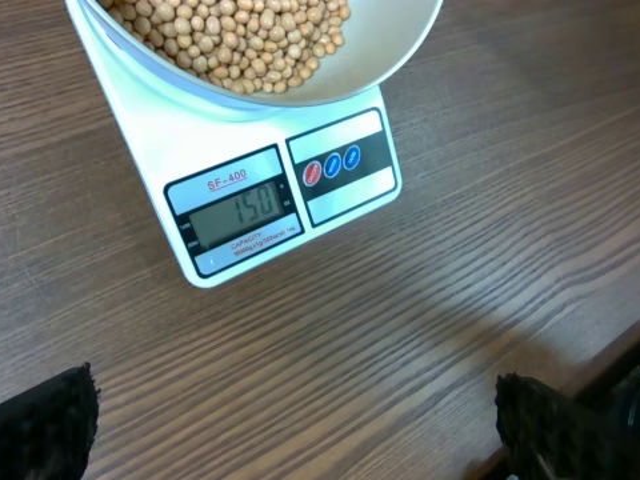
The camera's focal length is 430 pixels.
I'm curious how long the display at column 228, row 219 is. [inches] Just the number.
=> 1.9
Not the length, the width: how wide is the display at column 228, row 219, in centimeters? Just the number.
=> 2.2
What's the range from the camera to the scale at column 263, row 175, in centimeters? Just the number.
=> 24.3
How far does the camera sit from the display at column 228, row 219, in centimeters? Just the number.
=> 23.9
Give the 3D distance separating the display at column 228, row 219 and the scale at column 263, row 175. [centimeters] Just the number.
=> 3.1
